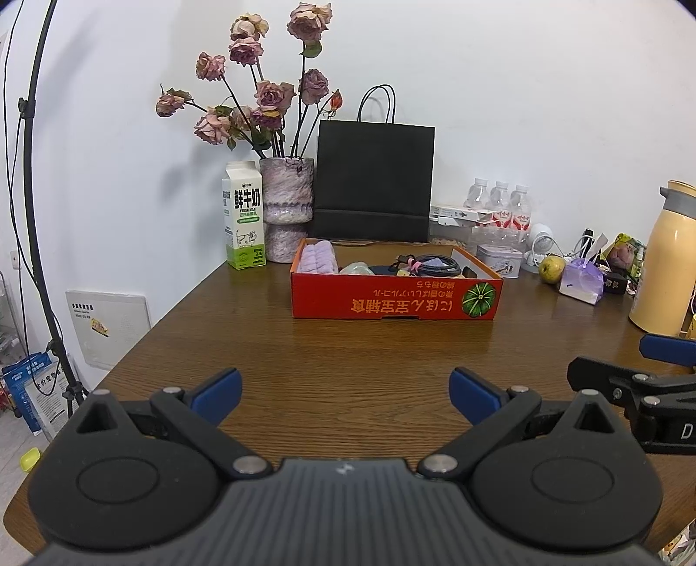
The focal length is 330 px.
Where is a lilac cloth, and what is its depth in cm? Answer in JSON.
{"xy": [317, 258], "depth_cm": 52.9}
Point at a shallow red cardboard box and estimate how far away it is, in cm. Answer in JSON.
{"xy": [317, 295], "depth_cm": 47.1}
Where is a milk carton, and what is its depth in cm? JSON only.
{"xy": [242, 197], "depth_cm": 64.9}
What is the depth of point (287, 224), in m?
0.716
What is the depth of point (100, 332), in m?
0.961
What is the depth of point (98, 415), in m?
0.070
